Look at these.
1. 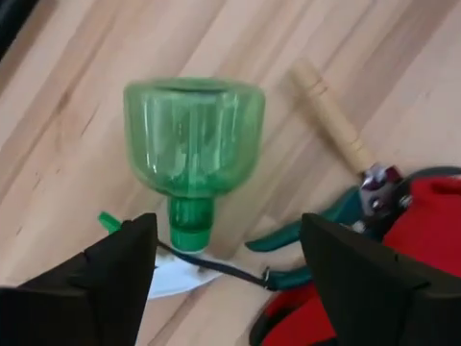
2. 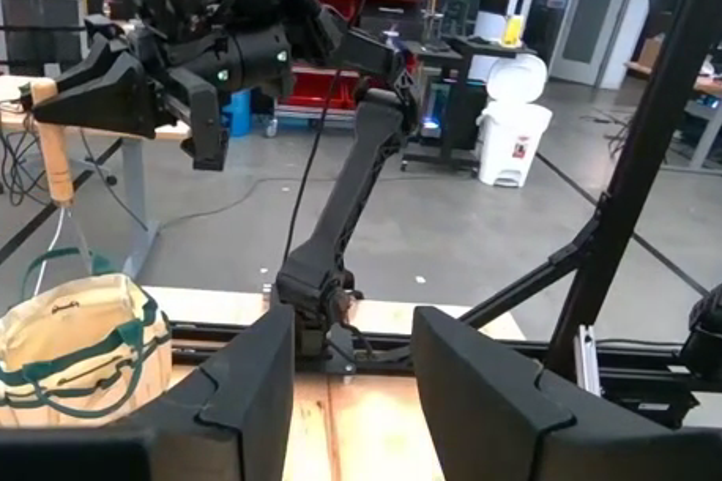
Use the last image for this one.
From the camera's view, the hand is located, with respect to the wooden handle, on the right.
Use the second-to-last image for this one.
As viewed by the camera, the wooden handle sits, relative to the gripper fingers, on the right.
